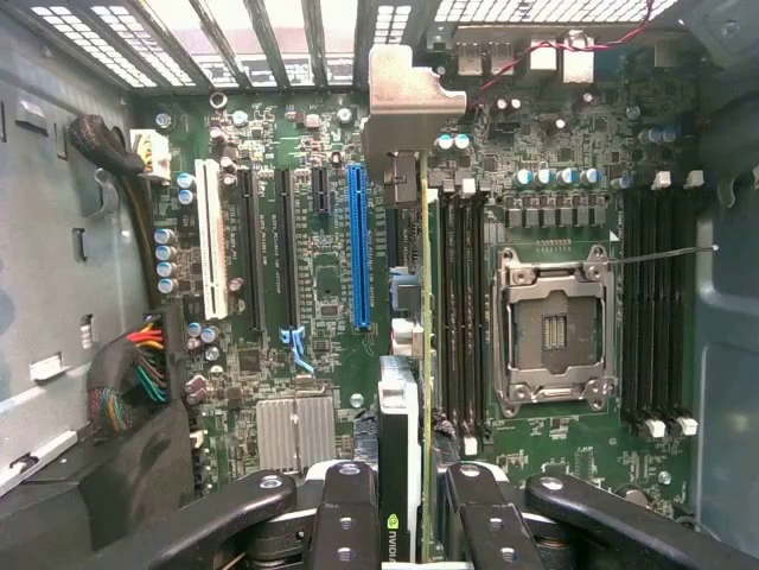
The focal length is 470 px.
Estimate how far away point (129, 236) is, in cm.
24.9
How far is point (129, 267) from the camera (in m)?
0.246
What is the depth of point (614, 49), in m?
0.261
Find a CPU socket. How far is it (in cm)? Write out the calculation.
Pixel: (552, 315)
Edge pixels: (551, 264), (554, 400)
Size in pixels = sqrt((554 - 551)^2 + (400 - 264)^2) = 136 px
True size ≈ 8.2 cm
Depth = focal length * true size / size in pixels = 470 * 8.2 / 136 = 28.3 cm
